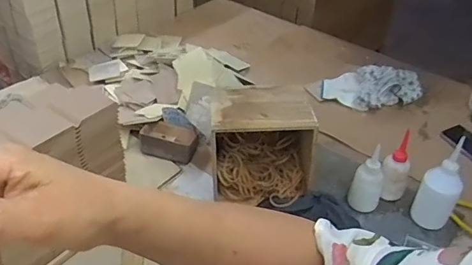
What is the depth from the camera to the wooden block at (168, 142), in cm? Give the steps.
Edges: (139, 132), (196, 148)
Actual span across the view ≈ 14.3 cm
Span in the image = √((196 - 139)² + (148 - 132)²) = 59 px
Focal length ≈ 440 px
Depth = focal length × actual span / span in the image = 440 × 14.3 / 59 = 106.6 cm
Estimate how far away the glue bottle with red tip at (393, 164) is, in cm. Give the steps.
Edges: (406, 131), (402, 195)
Actual span across the view ≈ 13.4 cm
Span in the image = √((406 - 402)² + (195 - 131)²) = 64 px
Depth = focal length × actual span / span in the image = 440 × 13.4 / 64 = 92.1 cm
